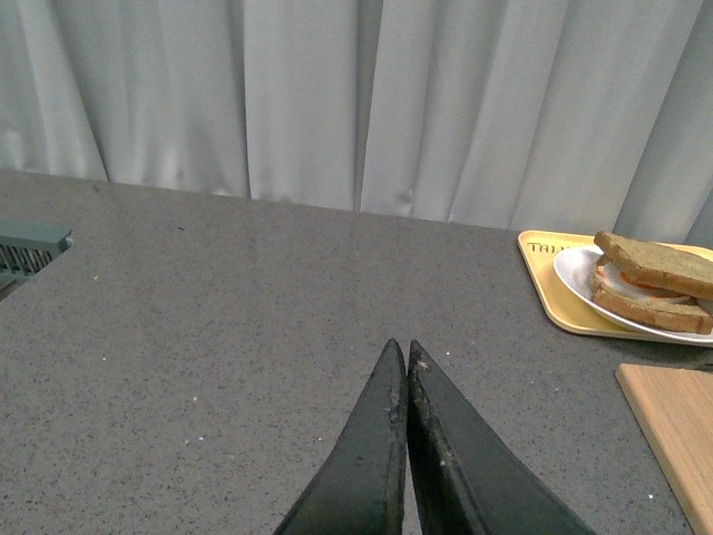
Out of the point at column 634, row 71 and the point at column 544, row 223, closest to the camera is the point at column 634, row 71.
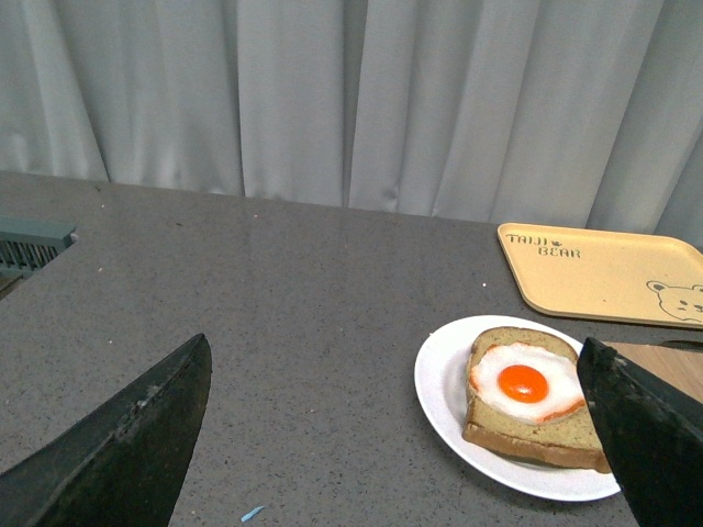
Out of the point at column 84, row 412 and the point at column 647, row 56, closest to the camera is the point at column 84, row 412.
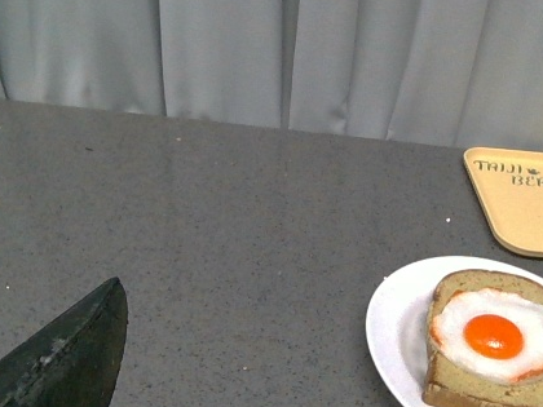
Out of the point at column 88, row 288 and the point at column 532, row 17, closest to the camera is the point at column 88, row 288.
